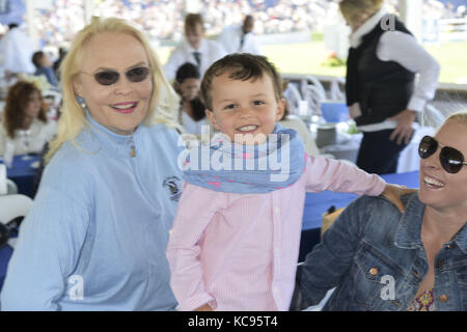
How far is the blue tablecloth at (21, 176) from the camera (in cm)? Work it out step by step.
Opposite edges: (31, 154), (31, 198)
Real size ≈ 26.6 cm
Size in the image = 198 − 154 = 44 px
Focal length ≈ 510 px
Distance from the camera = focal length × real size ÷ size in the image = 510 × 26.6 ÷ 44 = 308.3 cm
